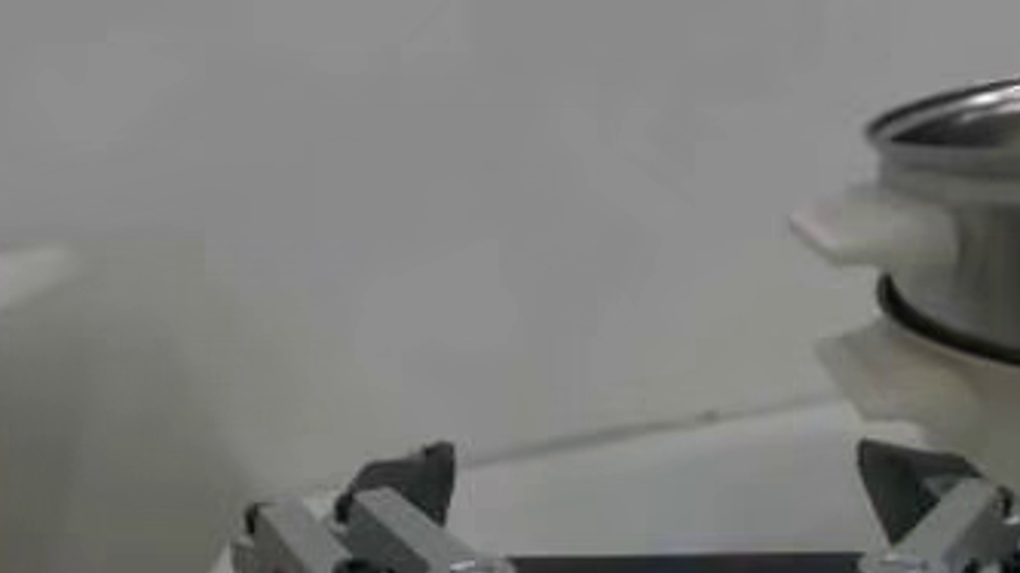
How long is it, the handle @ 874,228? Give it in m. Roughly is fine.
0.06 m
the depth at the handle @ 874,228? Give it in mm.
357 mm
